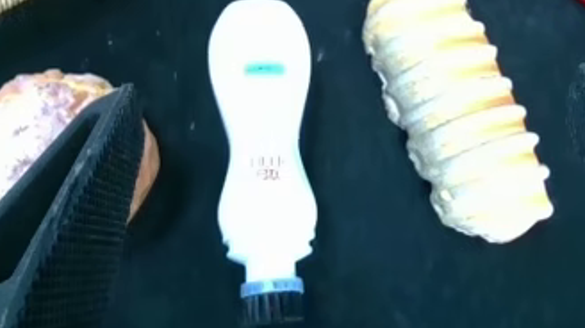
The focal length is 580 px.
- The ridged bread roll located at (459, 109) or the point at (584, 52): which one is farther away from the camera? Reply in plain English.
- Farther: the point at (584, 52)
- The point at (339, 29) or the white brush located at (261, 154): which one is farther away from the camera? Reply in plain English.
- Farther: the point at (339, 29)
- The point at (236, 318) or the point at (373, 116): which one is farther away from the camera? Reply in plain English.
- Farther: the point at (373, 116)
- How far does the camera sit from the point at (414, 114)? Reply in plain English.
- Its depth is about 28.2 cm.
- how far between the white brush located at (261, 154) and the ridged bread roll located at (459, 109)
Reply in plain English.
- About 9.9 cm apart.
